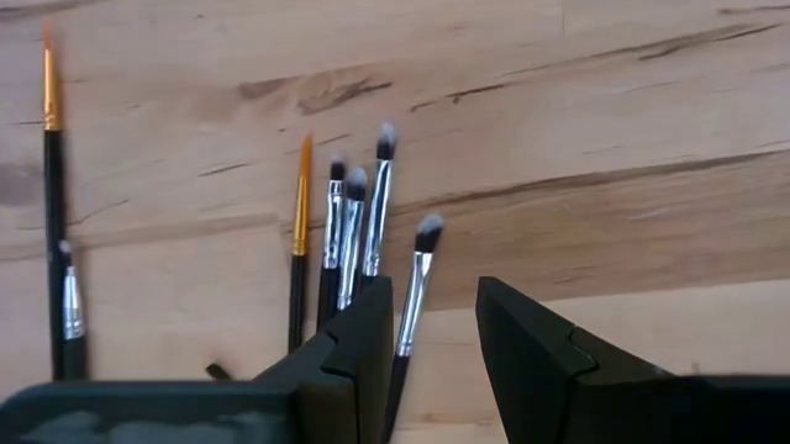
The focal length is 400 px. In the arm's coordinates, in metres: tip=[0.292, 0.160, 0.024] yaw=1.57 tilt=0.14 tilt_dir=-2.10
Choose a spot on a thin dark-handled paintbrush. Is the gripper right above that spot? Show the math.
Thin dark-handled paintbrush: pixel (428, 230)
Spot straight below the gripper: (444, 250)
Offset right in the picture: about -0.006 m
Offset up in the picture: about 0.008 m
Picture right, in the arm's axes = (cos(yaw), sin(yaw)) = (cos(1.57), sin(1.57)) = (0.001, 1.000)
Picture up, in the arm's axes = (-sin(yaw), cos(yaw)) = (-1.000, 0.001)
Move = offset right * picture right + offset up * picture up = -0.006 * (0.001, 1.000) + 0.008 * (-1.000, 0.001) = (-0.008, -0.006) m
New position = tip + move = (0.292, 0.160) + (-0.008, -0.006) = (0.284, 0.154) m
Distance to move = sqrt((-0.008)^2 + (-0.006)^2) = 0.010 m
Lined up (within 0.02 m)? 0.010 < 0.02, so yes
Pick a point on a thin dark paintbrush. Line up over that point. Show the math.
Thin dark paintbrush: pixel (53, 117)
Spot straight below the gripper: (444, 250)
Offset right in the picture: about -0.138 m
Offset up in the picture: about 0.044 m
Picture right, in the arm's axes = (cos(yaw), sin(yaw)) = (cos(1.57), sin(1.57)) = (0.001, 1.000)
Picture up, in the arm's axes = (-sin(yaw), cos(yaw)) = (-1.000, 0.001)
Move = offset right * picture right + offset up * picture up = -0.138 * (0.001, 1.000) + 0.044 * (-1.000, 0.001) = (-0.044, -0.138) m
New position = tip + move = (0.292, 0.160) + (-0.044, -0.138) = (0.248, 0.022) m
Distance to move = sqrt((-0.044)^2 + (-0.138)^2) = 0.145 m
Lined up already (within 0.02 m)? 0.145 >= 0.02, so no
